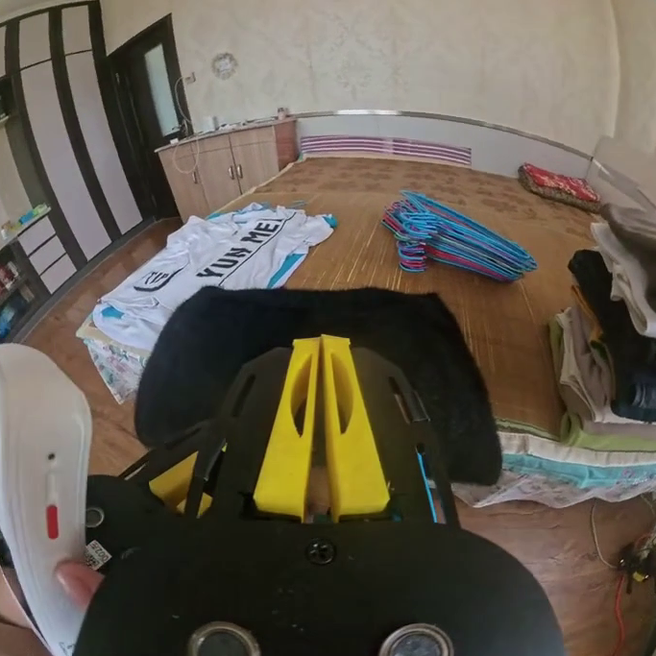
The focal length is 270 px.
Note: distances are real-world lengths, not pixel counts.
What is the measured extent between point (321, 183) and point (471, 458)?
137.7 centimetres

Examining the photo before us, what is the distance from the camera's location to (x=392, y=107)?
1.498 m

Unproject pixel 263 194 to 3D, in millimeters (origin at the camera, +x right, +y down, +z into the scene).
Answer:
(-320, -677, 1250)

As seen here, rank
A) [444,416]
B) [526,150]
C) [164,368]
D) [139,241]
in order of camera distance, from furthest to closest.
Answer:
[139,241]
[526,150]
[164,368]
[444,416]

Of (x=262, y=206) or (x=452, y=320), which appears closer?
(x=452, y=320)

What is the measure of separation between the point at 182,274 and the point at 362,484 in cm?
79.7

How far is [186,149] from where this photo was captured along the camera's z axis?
1677mm

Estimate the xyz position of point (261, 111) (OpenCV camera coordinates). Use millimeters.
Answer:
(-515, -1740, 1733)

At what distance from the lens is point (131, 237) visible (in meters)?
2.561

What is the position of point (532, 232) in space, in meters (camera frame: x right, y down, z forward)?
(0.833, -0.397, 0.880)

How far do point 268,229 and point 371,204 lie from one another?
447 mm

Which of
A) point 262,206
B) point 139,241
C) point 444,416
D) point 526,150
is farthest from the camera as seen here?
point 139,241

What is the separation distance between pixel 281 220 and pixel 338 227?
20.1cm

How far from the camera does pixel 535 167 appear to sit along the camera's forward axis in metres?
1.352

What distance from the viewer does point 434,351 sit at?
418 mm

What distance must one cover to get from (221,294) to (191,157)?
75.61 inches

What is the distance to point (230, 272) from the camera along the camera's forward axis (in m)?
0.700

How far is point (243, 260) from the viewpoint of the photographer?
73.9 centimetres

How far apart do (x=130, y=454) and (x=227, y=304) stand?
0.913m

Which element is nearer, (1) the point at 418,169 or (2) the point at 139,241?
(1) the point at 418,169

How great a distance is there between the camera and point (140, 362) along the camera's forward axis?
0.530 metres

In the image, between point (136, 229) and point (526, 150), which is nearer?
point (526, 150)

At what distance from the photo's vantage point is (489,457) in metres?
0.298
